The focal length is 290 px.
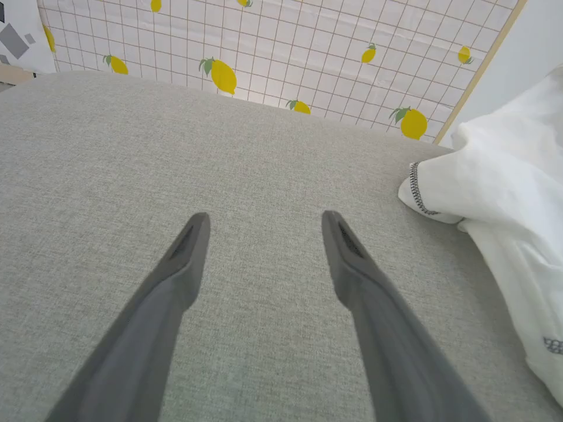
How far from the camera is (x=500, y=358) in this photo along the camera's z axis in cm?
17.8

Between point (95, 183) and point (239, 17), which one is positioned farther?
point (239, 17)

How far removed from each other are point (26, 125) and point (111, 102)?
88 mm

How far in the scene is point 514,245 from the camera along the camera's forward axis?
18.3cm

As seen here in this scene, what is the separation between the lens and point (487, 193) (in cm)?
19.6

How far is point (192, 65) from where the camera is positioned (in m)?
0.833

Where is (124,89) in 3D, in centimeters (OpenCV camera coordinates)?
(-19.7, -15.2, 33.6)

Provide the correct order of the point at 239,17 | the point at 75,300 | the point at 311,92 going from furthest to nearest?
1. the point at 311,92
2. the point at 239,17
3. the point at 75,300

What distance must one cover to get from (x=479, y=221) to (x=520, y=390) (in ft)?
0.338

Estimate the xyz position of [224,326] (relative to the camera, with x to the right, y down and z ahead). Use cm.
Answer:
(-3.1, 6.3, 15.5)

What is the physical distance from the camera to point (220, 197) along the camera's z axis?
0.221 metres

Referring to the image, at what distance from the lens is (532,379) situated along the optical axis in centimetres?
17.4

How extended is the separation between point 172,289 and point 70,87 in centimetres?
37.4

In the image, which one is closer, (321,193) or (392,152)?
(321,193)

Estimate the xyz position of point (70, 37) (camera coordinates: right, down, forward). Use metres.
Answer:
(-0.653, -0.542, 0.798)

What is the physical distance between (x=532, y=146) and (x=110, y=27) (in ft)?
3.327

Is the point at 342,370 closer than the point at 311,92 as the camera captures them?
Yes

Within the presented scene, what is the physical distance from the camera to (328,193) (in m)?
0.253

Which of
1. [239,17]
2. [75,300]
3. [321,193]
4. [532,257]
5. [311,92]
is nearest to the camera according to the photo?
[75,300]

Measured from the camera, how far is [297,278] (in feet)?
0.609

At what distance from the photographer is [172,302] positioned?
2.97 inches

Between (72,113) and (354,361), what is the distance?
0.331 metres

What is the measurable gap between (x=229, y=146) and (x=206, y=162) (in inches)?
1.46
